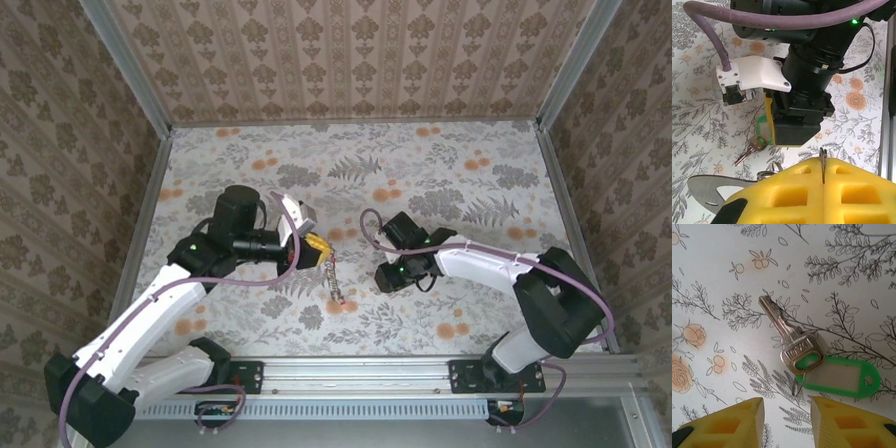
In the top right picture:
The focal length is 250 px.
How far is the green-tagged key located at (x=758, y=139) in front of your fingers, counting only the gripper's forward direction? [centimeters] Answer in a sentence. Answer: Along the gripper's pointing direction, the green-tagged key located at (x=758, y=139) lies ahead of the fingertips by 21.2 centimeters.
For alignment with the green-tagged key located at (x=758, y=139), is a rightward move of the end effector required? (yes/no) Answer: no
